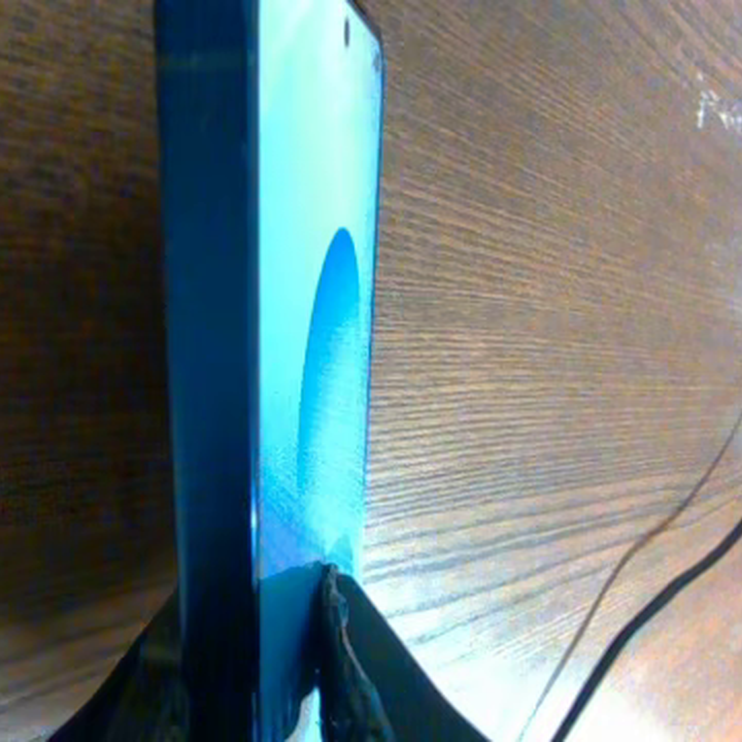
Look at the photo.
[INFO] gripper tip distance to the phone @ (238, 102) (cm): 7.1
